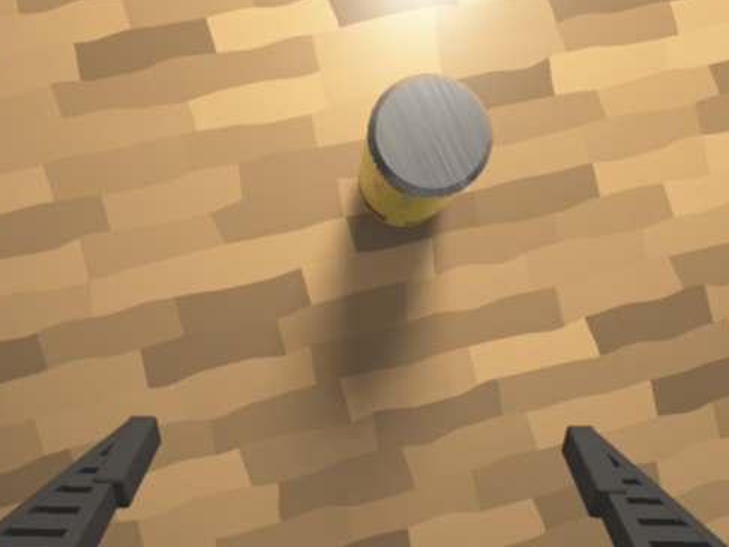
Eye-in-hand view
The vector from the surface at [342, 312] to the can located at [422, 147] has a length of 15.5 centimetres.
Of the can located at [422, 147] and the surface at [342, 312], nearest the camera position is the can located at [422, 147].
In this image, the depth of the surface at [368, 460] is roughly 37.1 centimetres.
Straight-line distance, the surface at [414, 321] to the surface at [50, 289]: 26.0 centimetres.
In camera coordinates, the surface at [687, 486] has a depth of 38.3 centimetres.
